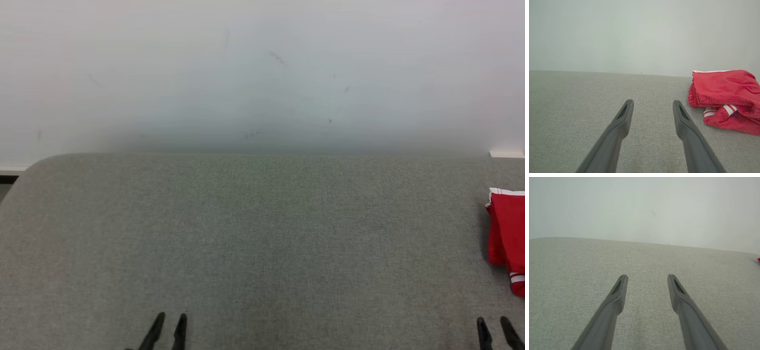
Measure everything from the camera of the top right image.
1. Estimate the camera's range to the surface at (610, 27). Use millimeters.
I'd say 579 millimeters.
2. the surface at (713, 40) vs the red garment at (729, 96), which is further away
It's the surface at (713, 40).
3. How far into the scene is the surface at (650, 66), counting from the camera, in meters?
About 0.621 meters.
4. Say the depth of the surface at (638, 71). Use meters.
About 0.648 meters from the camera.
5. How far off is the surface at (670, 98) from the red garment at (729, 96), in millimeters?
Somewhere around 128 millimeters.
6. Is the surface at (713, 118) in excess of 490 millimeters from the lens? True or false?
false
